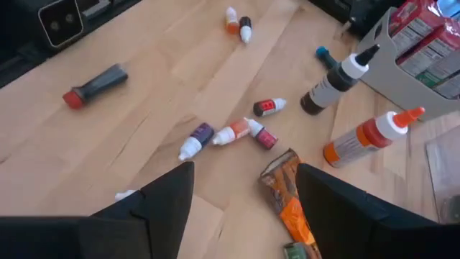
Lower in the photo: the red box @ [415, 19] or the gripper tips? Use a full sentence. The gripper tips are lower in the photo.
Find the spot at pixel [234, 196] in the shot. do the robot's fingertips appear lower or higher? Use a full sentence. In the shot, the robot's fingertips appear higher than the spot at pixel [234, 196].
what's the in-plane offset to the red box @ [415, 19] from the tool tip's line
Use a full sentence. Centering the claw on the red box @ [415, 19] means moving it 27.5 cm right and 9.1 cm up.
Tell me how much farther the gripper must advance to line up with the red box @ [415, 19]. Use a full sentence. The red box @ [415, 19] lies ahead of the gripper tips, along the gripper axis, by 29.5 cm.
